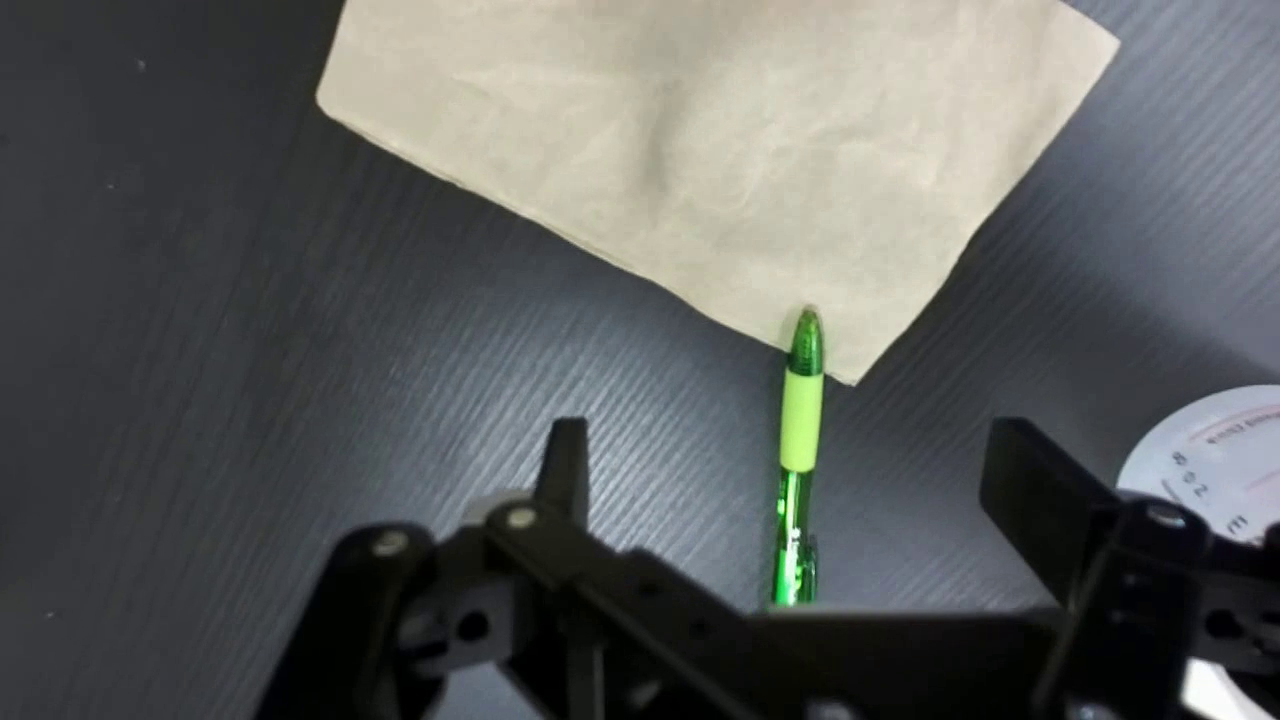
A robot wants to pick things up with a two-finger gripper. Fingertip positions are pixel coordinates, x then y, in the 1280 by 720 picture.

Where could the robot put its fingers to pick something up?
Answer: [[743, 464], [843, 473]]

